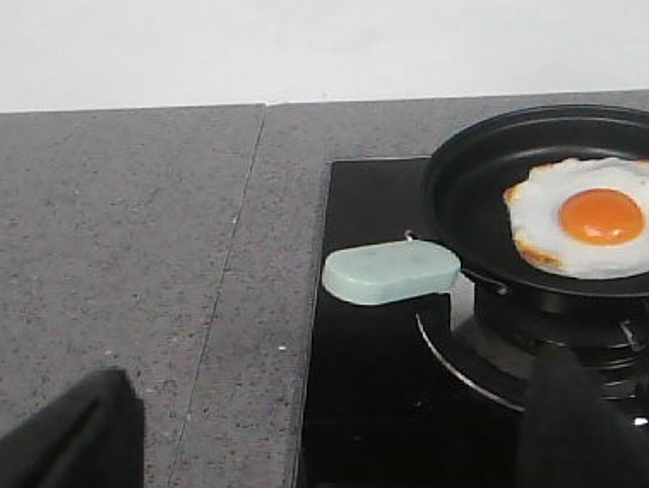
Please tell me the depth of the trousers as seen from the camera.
The camera can't see the trousers from here.
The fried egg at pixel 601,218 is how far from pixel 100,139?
They're about 16.7 in apart.
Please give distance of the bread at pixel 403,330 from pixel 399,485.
No bread in view, so I can't say.
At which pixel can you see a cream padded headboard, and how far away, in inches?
There isn't a cream padded headboard in this view.
